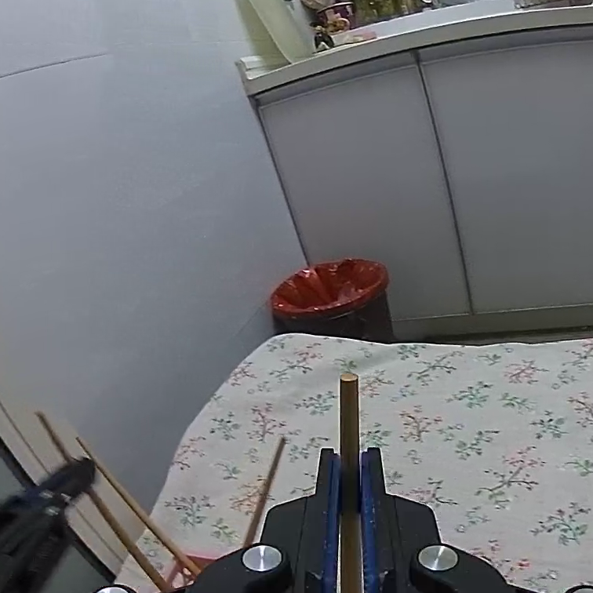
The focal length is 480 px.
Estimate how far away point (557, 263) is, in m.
1.040
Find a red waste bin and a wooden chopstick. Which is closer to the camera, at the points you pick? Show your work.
Red waste bin: at (359, 312), depth ≈ 95.2 cm
Wooden chopstick: at (180, 557), depth ≈ 34.1 cm
Compare the depths: 34.1 < 95.2
Answer: wooden chopstick
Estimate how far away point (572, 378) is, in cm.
53.3
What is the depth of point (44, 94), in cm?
51.4
